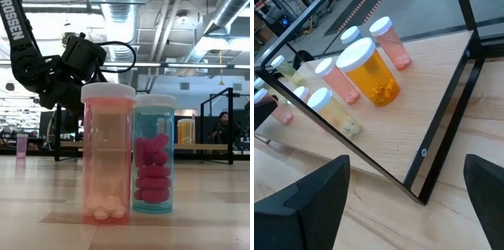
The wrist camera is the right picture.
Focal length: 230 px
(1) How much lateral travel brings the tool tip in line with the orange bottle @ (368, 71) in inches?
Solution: Left 0.9 inches.
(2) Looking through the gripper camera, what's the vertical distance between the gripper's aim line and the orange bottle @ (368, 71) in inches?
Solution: Up 1.1 inches.
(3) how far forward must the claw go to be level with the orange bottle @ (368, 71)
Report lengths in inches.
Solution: Roughly 4.7 inches.
